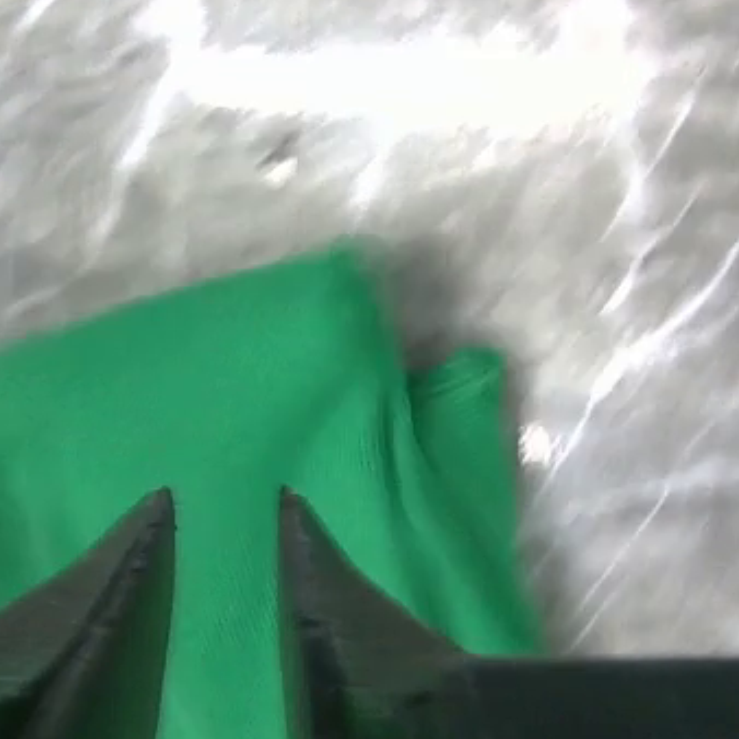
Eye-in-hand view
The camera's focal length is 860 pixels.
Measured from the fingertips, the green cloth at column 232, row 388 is 0.08m away.
